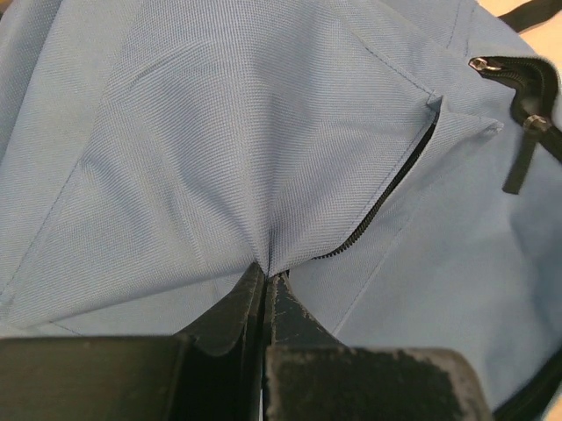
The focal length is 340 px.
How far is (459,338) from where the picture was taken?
0.238 m

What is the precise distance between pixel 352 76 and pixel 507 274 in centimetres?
19.0

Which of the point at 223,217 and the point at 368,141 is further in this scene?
the point at 368,141

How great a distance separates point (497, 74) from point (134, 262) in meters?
0.249

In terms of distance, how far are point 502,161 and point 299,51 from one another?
174 millimetres

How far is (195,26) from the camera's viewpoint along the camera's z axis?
145 mm

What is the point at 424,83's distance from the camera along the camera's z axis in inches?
7.22

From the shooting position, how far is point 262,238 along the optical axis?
134 mm

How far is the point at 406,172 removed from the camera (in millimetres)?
170

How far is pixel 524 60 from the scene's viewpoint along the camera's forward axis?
0.717ft

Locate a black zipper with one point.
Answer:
(386, 193)

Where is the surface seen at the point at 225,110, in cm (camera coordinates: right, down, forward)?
(-2.5, -4.2, 13.9)

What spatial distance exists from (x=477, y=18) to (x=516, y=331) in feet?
0.728

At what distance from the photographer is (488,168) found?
0.237 meters

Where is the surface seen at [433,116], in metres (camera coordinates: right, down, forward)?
(0.077, -0.051, 0.179)

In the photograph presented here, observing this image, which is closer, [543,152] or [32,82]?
[32,82]

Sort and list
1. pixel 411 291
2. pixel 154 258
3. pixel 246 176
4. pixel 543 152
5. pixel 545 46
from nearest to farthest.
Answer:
1. pixel 246 176
2. pixel 154 258
3. pixel 411 291
4. pixel 543 152
5. pixel 545 46

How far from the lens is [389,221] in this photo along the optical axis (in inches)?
8.30
